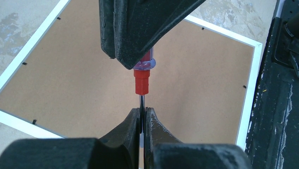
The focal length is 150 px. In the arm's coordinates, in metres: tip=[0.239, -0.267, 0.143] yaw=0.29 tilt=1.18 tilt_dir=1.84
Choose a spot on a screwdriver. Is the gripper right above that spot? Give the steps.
Screwdriver: at (141, 81)
Where the gripper would land: (143, 111)
Gap right in the picture ≈ -0.002 m
Gap up in the picture ≈ 0.014 m
Picture right, in the arm's axes = (cos(yaw), sin(yaw)) = (cos(0.29), sin(0.29)) = (0.958, 0.286)
Picture up, in the arm's axes = (-sin(yaw), cos(yaw)) = (-0.286, 0.958)
Move = gap right * picture right + gap up * picture up = -0.002 * (0.958, 0.286) + 0.014 * (-0.286, 0.958) = (-0.006, 0.013) m
Target = tip + move = (0.239, -0.267) + (-0.006, 0.013) = (0.233, -0.254) m
Length of the move = sqrt((-0.006)^2 + 0.013^2) = 0.014 m
Lined up (within 0.02 m)? 0.014 < 0.02, so yes
